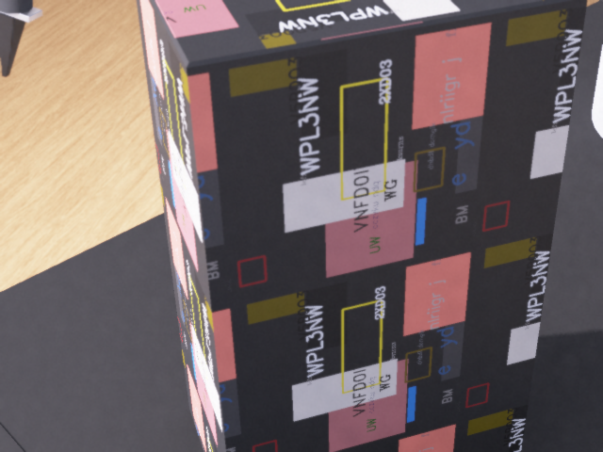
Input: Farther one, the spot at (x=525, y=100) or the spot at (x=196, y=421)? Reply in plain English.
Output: Between the spot at (x=525, y=100) and the spot at (x=196, y=421), the more distant from the lens is the spot at (x=196, y=421).
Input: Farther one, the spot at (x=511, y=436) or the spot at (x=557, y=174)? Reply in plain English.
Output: Between the spot at (x=511, y=436) and the spot at (x=557, y=174), the more distant from the lens is the spot at (x=511, y=436).
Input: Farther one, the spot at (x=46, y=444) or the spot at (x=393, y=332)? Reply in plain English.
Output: Between the spot at (x=46, y=444) and the spot at (x=393, y=332), the more distant from the lens is the spot at (x=46, y=444).
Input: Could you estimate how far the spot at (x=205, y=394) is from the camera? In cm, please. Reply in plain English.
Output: The range from the camera to the spot at (x=205, y=394) is 29.5 cm.
